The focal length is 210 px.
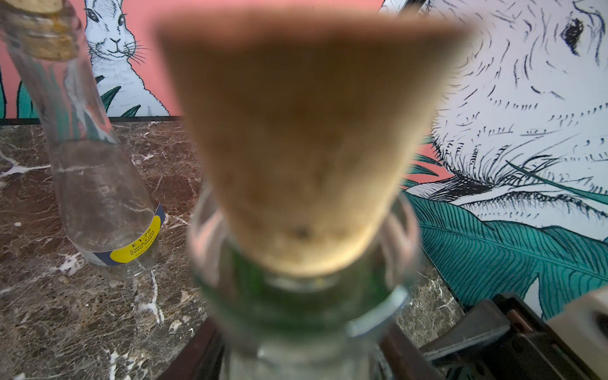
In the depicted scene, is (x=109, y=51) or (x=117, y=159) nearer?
(x=117, y=159)

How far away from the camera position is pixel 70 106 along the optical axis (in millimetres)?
119

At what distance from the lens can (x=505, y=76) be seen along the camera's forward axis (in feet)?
1.586

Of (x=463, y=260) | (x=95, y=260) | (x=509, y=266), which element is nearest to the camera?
(x=95, y=260)

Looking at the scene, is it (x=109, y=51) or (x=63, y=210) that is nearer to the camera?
(x=63, y=210)

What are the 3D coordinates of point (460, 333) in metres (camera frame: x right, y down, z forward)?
(0.119, 0.102, 0.155)

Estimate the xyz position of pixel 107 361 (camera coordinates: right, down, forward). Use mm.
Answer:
(-232, 202, 258)

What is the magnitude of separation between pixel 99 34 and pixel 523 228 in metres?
0.926

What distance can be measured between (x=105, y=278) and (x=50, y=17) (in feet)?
1.053

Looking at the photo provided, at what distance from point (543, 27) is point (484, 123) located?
187 millimetres

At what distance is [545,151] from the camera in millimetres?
458

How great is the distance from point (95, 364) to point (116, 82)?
0.421 meters

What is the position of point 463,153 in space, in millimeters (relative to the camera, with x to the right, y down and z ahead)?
(441, -76, 569)

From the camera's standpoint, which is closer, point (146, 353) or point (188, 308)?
point (146, 353)

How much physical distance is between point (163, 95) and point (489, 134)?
76.8 cm

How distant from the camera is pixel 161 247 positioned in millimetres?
344

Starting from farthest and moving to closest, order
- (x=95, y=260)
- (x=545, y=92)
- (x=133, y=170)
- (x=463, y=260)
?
(x=463, y=260) → (x=545, y=92) → (x=95, y=260) → (x=133, y=170)

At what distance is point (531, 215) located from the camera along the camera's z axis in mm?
491

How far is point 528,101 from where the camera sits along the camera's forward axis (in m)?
0.464

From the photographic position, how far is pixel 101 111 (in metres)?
0.137

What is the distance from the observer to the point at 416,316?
489 millimetres

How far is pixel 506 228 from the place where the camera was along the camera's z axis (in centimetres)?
52.8

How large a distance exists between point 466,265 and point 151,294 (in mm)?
759
